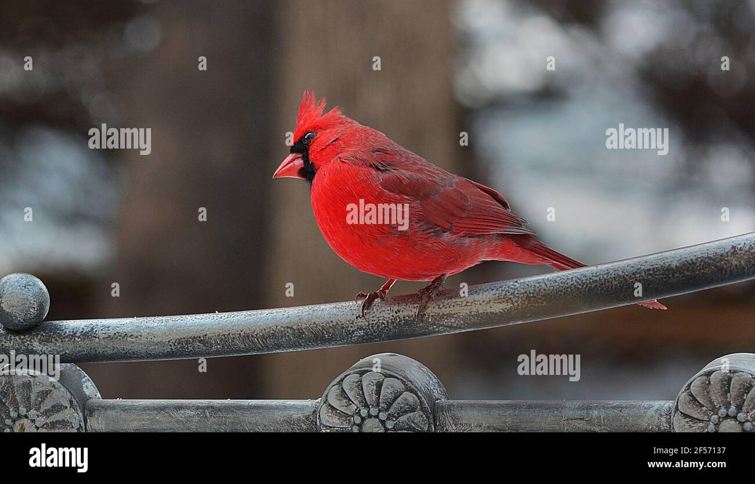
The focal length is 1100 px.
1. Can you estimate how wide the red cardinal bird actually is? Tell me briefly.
The physical width of the red cardinal bird comes out to 7.5 cm.
